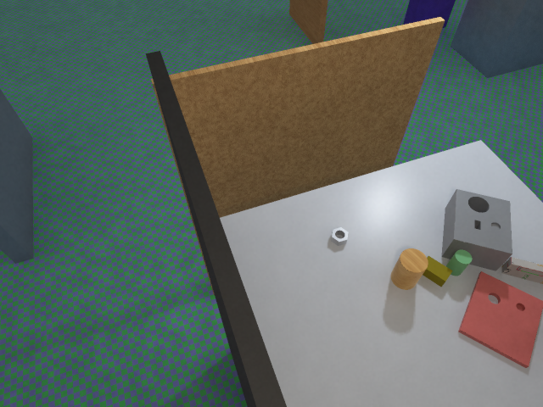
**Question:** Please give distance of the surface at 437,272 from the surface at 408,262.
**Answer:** 84 mm

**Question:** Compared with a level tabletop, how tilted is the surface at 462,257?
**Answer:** 1 degree

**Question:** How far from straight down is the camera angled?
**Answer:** 37 degrees

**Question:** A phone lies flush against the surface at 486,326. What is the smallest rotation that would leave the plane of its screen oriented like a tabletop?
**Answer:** 0 degrees

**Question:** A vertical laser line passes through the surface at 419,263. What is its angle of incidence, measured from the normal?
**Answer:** 0 degrees

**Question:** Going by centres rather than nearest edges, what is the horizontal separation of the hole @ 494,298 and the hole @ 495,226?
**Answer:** 126 mm

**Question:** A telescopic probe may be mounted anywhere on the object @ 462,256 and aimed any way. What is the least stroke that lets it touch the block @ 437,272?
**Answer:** 8 mm

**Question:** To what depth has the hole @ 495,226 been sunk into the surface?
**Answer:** 5 mm

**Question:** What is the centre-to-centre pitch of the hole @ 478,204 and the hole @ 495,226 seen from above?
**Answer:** 56 mm

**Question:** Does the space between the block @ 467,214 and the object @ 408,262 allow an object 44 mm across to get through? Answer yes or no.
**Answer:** yes

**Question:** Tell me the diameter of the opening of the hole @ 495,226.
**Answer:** 18 mm

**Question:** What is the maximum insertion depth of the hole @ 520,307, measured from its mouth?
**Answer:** 8 mm

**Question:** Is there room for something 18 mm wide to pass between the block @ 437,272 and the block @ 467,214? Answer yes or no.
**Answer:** yes

